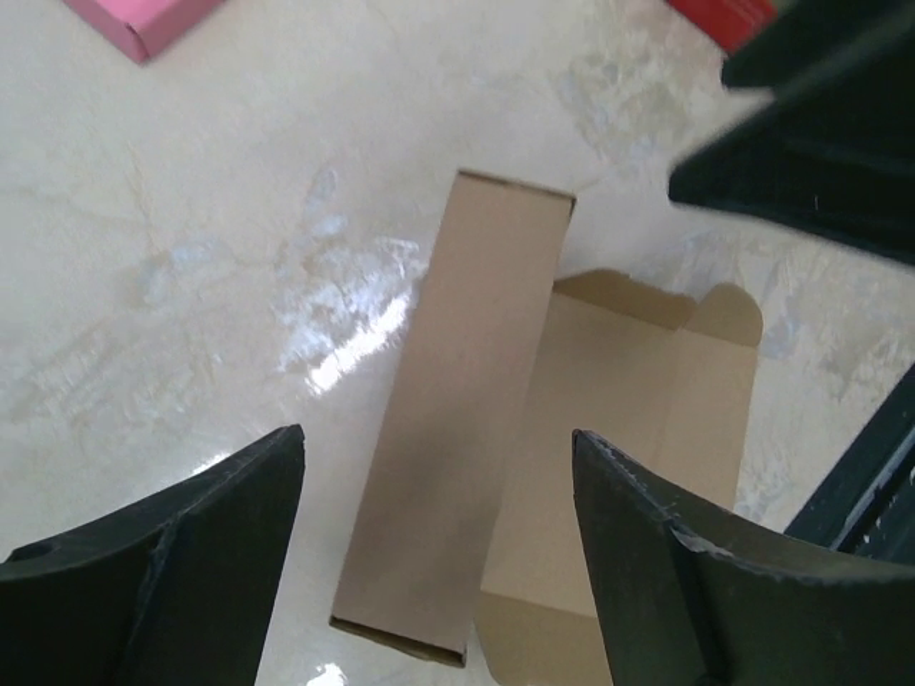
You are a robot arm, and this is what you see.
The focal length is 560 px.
The box seen at (x=140, y=27) is on the left or the right of the end effector?
Answer:
left
Does the cardboard seen at (x=408, y=589) lie closer than 60 millimetres to the tips of the claw? Write 1 for yes and 0 for no.
Answer:
0
After going 100 millimetres forward, am I still short of the box seen at (x=140, y=27)? Write 1 for yes and 0 for no.
Answer:
1
